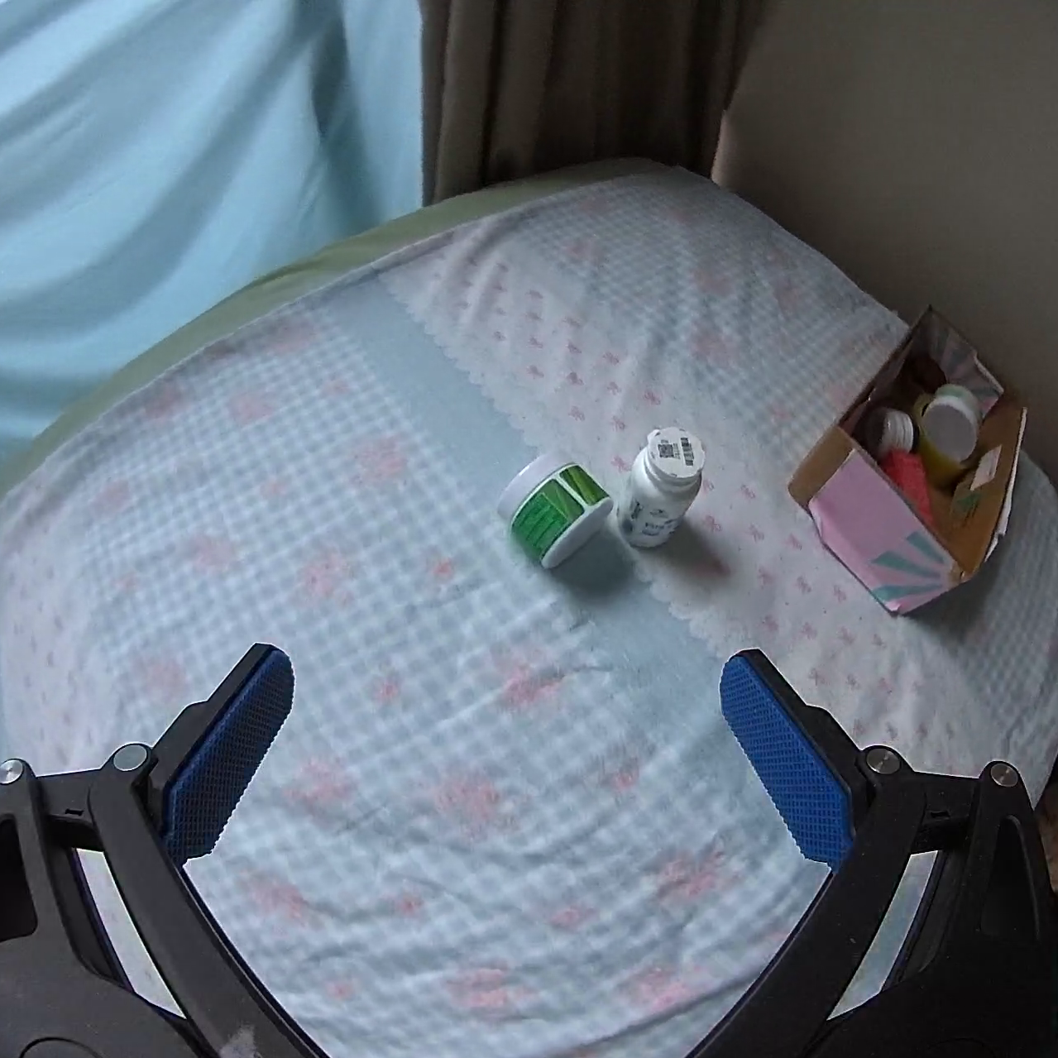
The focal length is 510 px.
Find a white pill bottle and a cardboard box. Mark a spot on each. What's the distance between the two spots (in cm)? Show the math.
White pill bottle: pixel (660, 486), depth: about 31.9 cm
Cardboard box: pixel (882, 518), depth: about 32.2 cm
Gap across the image: about 19.6 cm
Depth gap = 32.2 - 31.9 = 0.3 cm
Straight-line distance = sqrt(gap across the image^2 + depth gap^2) = sqrt(19.6^2 + 0.3^2) = 19.6 cm
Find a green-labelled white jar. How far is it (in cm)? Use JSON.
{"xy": [557, 514], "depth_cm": 33.8}
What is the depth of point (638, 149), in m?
0.785
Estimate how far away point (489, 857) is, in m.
0.280
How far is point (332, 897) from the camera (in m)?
0.259
